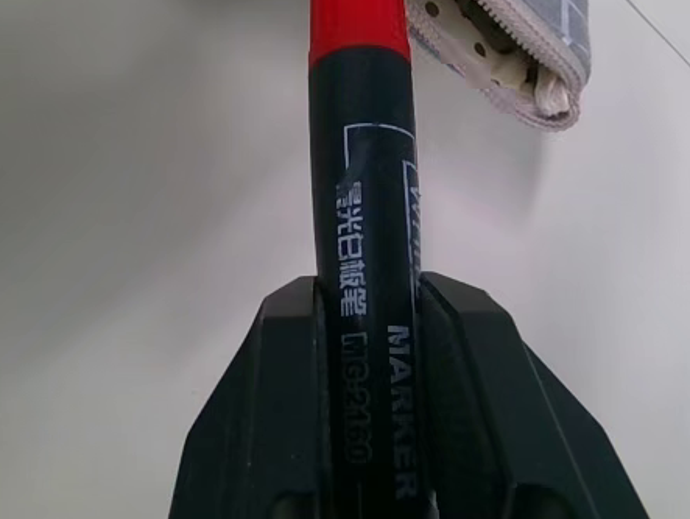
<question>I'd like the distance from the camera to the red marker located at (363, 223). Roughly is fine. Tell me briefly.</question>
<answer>It's about 88 millimetres away.</answer>
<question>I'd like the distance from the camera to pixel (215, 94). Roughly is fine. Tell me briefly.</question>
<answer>It's about 166 millimetres away.</answer>
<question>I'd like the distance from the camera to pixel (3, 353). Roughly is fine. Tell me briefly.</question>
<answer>It's about 129 millimetres away.</answer>
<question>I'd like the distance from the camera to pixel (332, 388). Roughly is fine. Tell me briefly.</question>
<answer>It's about 81 millimetres away.</answer>
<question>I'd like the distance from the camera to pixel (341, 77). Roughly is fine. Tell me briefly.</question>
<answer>It's about 94 millimetres away.</answer>
